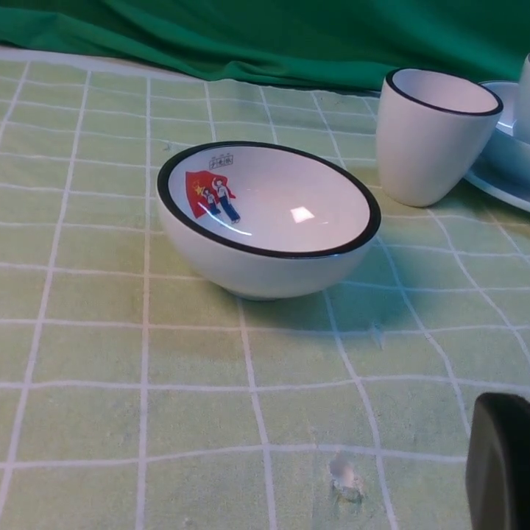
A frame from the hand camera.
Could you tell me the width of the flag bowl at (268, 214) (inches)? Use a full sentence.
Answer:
To fit around the flag bowl at (268, 214), the fingers should spread 4.2 inches.
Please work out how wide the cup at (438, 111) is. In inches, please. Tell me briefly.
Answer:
Width-wise, the cup at (438, 111) comes in at 2.6 inches.
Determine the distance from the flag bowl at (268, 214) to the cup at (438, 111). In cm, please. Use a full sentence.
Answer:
Measured in 3D, the distance from the flag bowl at (268, 214) to the cup at (438, 111) is 12.0 centimeters.
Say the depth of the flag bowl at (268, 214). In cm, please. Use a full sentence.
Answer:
The flag bowl at (268, 214) appears at a camera distance of 37.5 centimeters.
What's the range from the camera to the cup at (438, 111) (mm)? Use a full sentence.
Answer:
In camera coordinates, the cup at (438, 111) has a depth of 394 millimeters.
